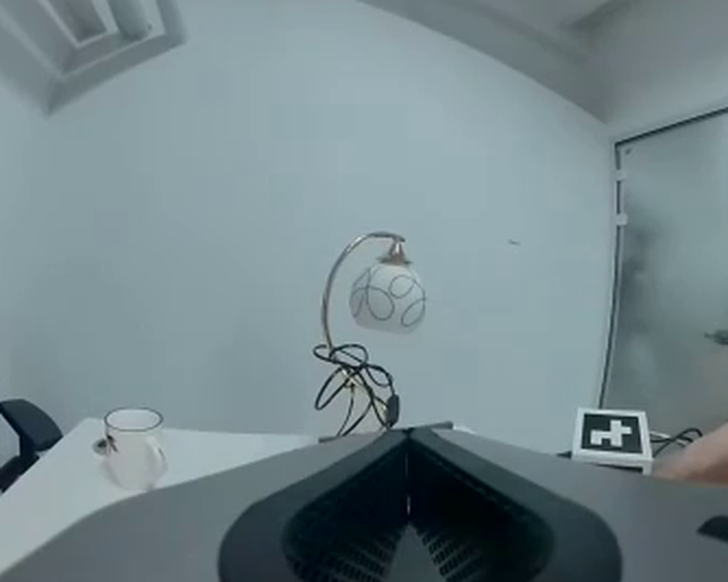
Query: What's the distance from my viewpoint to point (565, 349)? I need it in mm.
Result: 1770 mm
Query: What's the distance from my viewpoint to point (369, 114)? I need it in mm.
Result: 1372 mm
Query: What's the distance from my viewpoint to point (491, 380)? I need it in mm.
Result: 1617 mm
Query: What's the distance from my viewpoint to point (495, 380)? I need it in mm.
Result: 1624 mm
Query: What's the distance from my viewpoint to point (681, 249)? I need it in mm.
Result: 1416 mm
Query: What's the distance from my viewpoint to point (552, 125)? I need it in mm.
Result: 1688 mm
